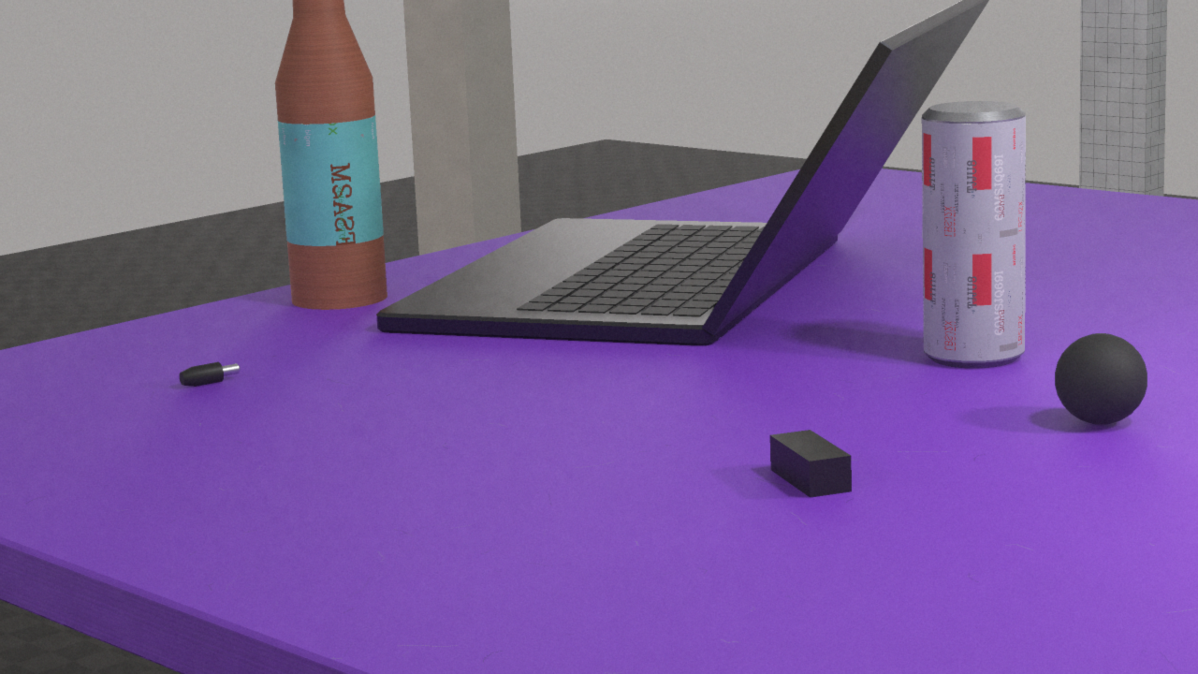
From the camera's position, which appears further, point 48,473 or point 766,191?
point 766,191

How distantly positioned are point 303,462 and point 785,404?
241 mm

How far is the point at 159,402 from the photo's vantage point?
3.727 feet

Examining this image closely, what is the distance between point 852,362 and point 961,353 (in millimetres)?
60

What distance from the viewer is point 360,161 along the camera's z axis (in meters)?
1.326

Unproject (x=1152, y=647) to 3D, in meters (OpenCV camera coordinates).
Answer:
(0.192, 0.108, 0.753)

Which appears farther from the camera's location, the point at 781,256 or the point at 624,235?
the point at 624,235

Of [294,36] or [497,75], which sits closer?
[294,36]

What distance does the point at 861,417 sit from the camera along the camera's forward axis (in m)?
1.053

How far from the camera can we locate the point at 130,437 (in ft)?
3.520

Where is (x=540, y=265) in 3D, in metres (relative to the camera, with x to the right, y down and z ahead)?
(-0.037, -0.046, 1.384)

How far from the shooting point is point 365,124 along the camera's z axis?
1326mm

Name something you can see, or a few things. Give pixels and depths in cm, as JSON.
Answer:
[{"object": "block", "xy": [810, 463], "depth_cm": 93.0}, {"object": "can", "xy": [973, 233], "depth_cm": 111.3}]

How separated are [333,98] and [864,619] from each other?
0.629 meters

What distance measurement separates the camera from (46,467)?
102.8 centimetres

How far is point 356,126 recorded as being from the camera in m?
1.320

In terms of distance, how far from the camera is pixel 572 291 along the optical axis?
130.0cm

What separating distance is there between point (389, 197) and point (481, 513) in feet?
18.297
